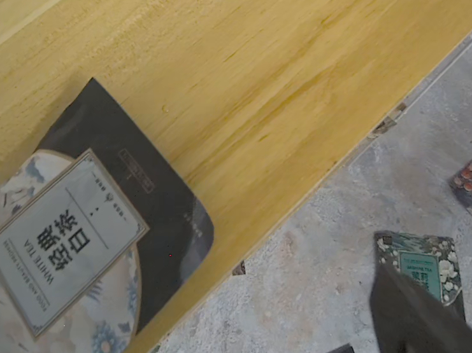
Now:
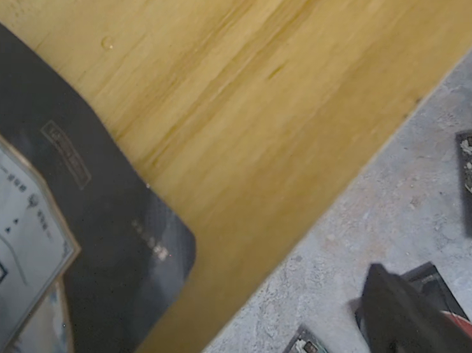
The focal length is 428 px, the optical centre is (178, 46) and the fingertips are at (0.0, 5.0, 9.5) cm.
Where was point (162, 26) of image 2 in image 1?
[197, 101]
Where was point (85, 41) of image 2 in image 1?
[152, 105]
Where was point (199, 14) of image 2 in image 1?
[219, 98]
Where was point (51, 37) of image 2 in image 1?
[130, 100]
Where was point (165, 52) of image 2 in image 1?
[200, 118]
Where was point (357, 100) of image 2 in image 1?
[304, 159]
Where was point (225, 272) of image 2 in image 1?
[228, 246]
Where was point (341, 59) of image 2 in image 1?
[297, 136]
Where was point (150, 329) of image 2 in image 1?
[189, 275]
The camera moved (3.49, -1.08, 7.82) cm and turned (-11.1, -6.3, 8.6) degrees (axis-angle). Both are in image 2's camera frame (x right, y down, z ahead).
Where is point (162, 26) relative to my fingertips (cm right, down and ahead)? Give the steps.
Match in image 1: (197, 101)
Lens distortion: small
Corrected for the turn = (197, 101) rotated by (11.1, 6.3, -8.6) degrees = (246, 11)
Shift in x = 246 − 162 = 84 px
Pixels from centre = 246 − 178 = 68 px
Depth = (focal length × move right − pixels from centre × move ahead) / shift = (428 × 3.49 − 68 × 7.82) / 84 = (1493.72 − 531.76) / 84 = 961.96 / 84 = 11.5 cm
Right of the camera = (x − centre x) × depth / focal length = (162 − 178) × 11.5 / 428 = -0.4 cm
Down from the camera = (y − centre y) × depth / focal length = (26 − 46) × 11.5 / 428 = -0.5 cm
From the fingertips = (right, down, depth) − fingertips = (-0.4, -0.5, 11.5) − (0.0, 5.0, 9.5) = (-0.4, -5.5, 2.0) cm
If I closed now, would that point be between the fingertips? no
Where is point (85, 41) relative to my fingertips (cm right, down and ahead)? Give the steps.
Match in image 1: (152, 105)
Lens distortion: small
Corrected for the turn = (152, 105) rotated by (11.1, 6.3, -8.6) degrees = (202, 22)
Shift in x = 202 − 85 = 117 px
Pixels from centre = 202 − 178 = 24 px
Depth = (focal length × move right − pixels from centre × move ahead) / shift = (428 × 3.49 − 24 × 7.82) / 117 = (1493.72 − 187.68) / 117 = 1306.04 / 117 = 11.2 cm
Right of the camera = (x − centre x) × depth / focal length = (85 − 178) × 11.2 / 428 = -2.4 cm
Down from the camera = (y − centre y) × depth / focal length = (41 − 46) × 11.2 / 428 = -0.1 cm
From the fingertips = (right, down, depth) − fingertips = (-2.4, -0.1, 11.2) − (0.0, 5.0, 9.5) = (-2.4, -5.1, 1.7) cm
If I closed now, would that point be between the fingertips? no
